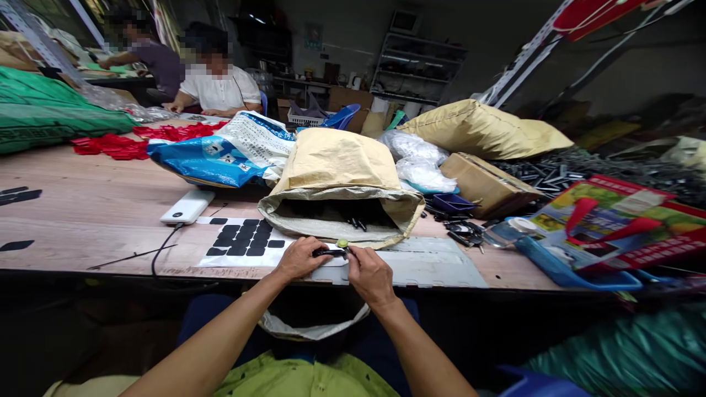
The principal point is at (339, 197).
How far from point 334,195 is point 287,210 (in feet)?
0.576

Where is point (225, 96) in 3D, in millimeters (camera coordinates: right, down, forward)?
(-810, -950, 1230)

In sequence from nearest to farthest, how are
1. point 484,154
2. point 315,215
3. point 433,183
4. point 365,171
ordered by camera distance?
point 365,171 < point 315,215 < point 433,183 < point 484,154

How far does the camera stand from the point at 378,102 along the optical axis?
3334 millimetres

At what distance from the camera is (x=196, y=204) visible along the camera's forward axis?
0.490m

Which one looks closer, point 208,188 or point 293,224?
point 293,224

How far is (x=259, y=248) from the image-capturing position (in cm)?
42.8

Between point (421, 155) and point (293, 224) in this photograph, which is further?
point (421, 155)

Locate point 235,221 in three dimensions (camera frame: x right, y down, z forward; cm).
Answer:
(-29.3, 9.0, 48.6)

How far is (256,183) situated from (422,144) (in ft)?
2.607

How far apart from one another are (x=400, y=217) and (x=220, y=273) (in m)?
0.481

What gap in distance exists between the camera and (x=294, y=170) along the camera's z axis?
512mm

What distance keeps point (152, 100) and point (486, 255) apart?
281.5cm

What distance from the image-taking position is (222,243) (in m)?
0.429

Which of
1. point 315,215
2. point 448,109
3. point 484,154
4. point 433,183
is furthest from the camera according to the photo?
point 484,154

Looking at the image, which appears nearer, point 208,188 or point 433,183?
point 208,188

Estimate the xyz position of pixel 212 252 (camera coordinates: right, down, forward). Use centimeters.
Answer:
(-29.8, 17.1, 40.6)

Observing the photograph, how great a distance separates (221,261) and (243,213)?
0.182 meters

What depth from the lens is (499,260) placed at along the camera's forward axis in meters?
0.511

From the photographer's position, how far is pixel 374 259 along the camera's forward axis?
344mm

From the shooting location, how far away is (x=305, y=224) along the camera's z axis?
0.514m

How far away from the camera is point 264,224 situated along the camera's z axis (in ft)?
1.614

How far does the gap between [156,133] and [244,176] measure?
708 mm
